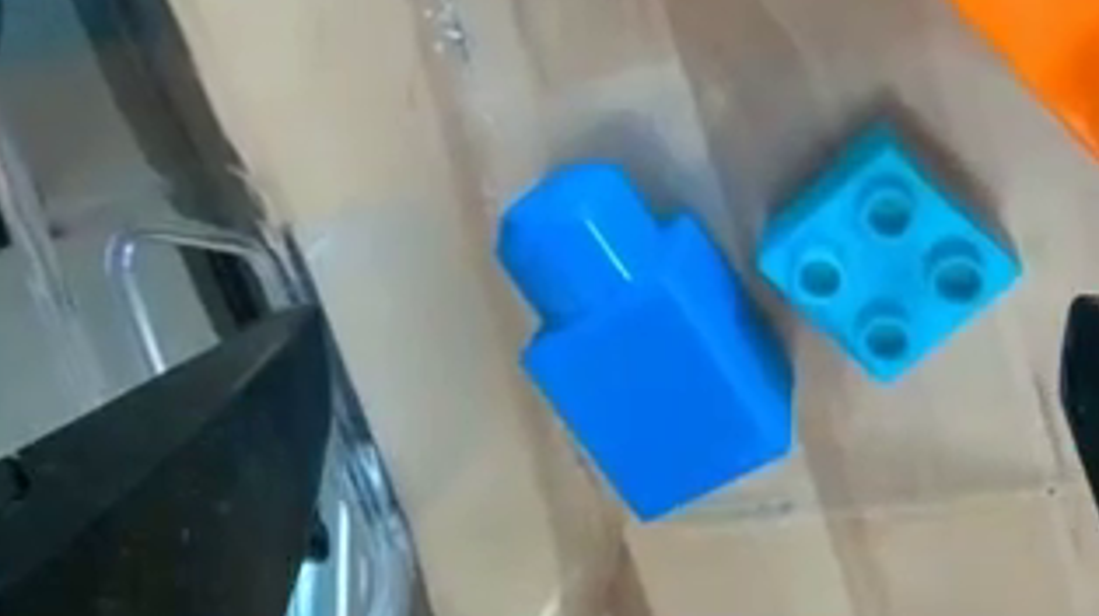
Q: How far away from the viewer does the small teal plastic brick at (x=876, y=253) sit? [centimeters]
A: 19.2 cm.
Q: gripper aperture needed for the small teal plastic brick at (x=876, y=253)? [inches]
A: 1.3 in.
